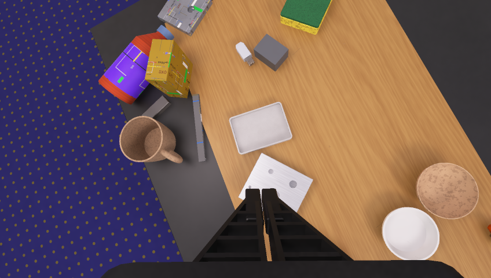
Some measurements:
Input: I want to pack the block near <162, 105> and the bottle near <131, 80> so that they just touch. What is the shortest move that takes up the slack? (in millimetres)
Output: 27 millimetres.
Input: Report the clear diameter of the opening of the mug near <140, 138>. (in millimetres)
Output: 71 millimetres.
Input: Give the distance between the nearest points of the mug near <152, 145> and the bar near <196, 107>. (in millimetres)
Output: 28 millimetres.
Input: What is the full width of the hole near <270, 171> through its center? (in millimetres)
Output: 8 millimetres.
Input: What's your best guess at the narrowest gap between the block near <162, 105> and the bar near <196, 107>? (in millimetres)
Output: 45 millimetres.
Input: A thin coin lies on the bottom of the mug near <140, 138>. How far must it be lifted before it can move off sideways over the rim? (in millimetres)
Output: 61 millimetres.
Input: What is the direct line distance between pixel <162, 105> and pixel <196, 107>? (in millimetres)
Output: 66 millimetres.
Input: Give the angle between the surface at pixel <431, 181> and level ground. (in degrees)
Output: 0°.
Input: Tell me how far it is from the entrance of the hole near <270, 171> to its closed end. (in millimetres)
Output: 6 millimetres.
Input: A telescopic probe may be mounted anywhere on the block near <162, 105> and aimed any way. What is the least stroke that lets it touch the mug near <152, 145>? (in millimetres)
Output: 9 millimetres.
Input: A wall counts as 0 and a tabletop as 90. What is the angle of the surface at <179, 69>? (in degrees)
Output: 0°.
